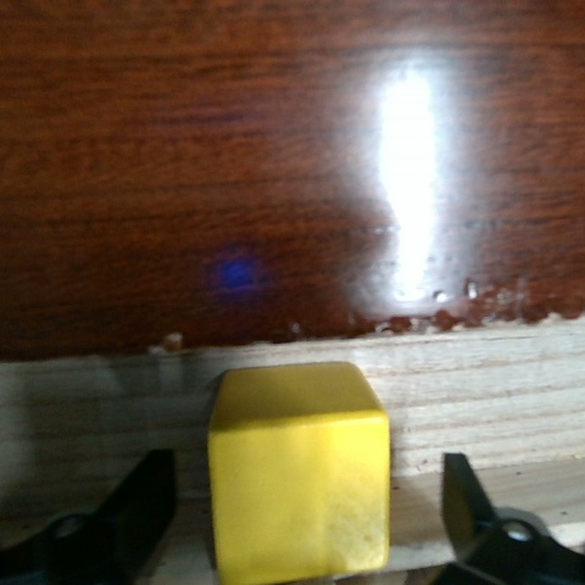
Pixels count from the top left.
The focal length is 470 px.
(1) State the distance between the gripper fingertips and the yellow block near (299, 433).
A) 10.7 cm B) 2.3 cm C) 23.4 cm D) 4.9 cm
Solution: D) 4.9 cm
